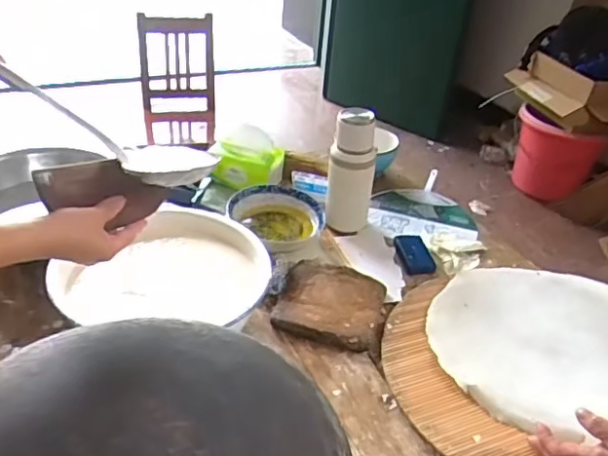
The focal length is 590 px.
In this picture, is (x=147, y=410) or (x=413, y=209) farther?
(x=413, y=209)

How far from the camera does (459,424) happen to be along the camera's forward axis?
2.396ft

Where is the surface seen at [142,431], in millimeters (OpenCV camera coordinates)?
(-142, 179, 523)

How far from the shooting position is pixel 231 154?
1.16m

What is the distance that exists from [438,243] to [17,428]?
0.77m

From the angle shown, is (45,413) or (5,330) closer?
(45,413)

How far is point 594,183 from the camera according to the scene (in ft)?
6.86

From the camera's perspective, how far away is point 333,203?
1.09 m

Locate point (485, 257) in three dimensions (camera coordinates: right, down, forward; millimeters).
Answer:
(330, 54, 1078)

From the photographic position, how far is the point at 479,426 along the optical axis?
0.73m

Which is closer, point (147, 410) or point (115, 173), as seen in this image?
point (147, 410)

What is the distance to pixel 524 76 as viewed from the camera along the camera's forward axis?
2.29 meters

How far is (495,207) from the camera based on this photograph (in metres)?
2.22

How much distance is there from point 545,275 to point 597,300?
8.7 cm

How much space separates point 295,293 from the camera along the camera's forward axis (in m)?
0.91

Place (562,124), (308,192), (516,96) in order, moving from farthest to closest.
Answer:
1. (516,96)
2. (562,124)
3. (308,192)

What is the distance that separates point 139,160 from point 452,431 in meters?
0.49

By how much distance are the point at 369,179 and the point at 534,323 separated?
362 mm

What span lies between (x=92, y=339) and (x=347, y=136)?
0.57m

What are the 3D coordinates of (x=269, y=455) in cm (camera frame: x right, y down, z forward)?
(-3.0, 19.6, 51.2)

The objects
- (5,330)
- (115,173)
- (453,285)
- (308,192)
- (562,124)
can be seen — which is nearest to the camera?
(115,173)

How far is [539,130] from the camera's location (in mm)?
2218

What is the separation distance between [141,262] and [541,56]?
74.00 inches
